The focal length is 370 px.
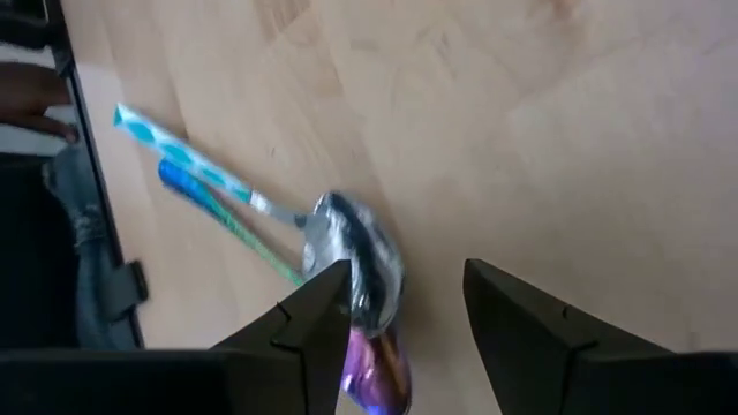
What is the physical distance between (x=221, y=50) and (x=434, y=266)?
0.460 ft

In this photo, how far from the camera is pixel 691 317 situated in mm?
89

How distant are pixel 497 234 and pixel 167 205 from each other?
0.174 m

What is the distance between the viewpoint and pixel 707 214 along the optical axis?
0.087 m

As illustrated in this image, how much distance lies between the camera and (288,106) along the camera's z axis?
6.00 inches

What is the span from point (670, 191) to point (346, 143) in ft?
0.318

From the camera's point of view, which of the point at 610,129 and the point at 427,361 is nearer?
the point at 610,129

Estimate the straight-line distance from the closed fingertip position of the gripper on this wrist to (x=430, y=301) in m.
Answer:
0.022

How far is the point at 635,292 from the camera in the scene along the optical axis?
0.095 m

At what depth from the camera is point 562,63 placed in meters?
0.102

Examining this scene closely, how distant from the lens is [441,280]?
122 mm

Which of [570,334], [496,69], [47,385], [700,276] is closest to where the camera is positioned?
[47,385]

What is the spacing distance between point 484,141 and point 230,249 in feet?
0.406

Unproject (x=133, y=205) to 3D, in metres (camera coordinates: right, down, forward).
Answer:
(-0.143, -0.002, 0.223)

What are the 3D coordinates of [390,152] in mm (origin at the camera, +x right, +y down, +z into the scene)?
(6, -19, 128)

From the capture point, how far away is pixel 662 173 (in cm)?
9.1

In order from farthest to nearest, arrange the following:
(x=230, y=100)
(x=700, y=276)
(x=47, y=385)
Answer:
(x=230, y=100) > (x=700, y=276) > (x=47, y=385)

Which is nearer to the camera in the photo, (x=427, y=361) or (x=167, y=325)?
(x=427, y=361)

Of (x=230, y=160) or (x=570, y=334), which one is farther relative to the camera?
(x=230, y=160)

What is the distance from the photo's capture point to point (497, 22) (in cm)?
11.0

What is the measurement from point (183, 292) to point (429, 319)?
0.456 feet

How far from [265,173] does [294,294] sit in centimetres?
9.1

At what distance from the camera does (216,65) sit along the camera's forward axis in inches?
6.97

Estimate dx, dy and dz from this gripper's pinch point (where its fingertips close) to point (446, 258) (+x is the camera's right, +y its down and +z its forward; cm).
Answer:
(1.4, -0.2, 1.1)

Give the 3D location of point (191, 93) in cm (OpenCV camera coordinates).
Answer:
(-9.1, -5.8, 18.8)

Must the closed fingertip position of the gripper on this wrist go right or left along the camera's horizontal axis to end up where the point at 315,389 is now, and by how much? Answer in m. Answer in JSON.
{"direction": "left", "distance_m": 0.021}

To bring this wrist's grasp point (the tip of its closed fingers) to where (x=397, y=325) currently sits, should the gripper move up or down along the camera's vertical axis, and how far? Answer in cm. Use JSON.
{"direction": "down", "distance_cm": 2.3}
